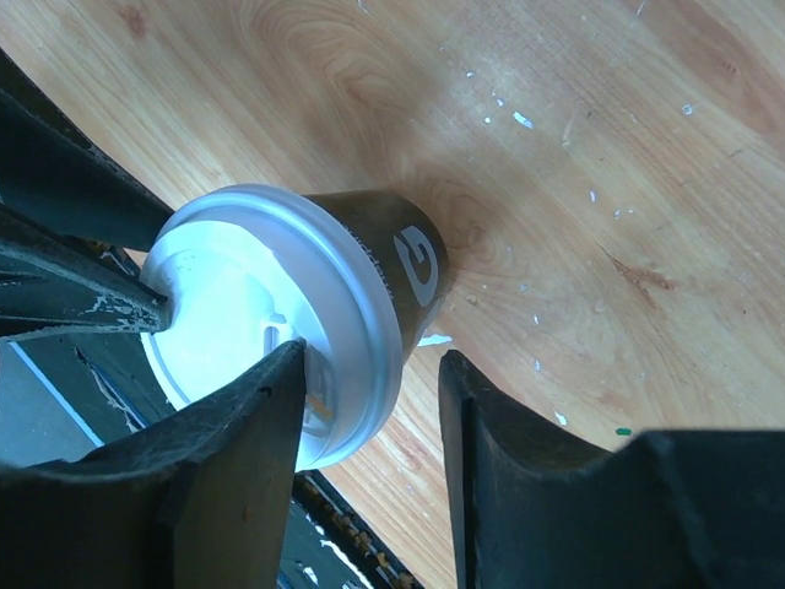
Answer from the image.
Work out how far the gripper fingertips are from the lid at (245, 282). Reply in plain English.
Answer:
The fingertips are 4.0 cm from the lid at (245, 282).
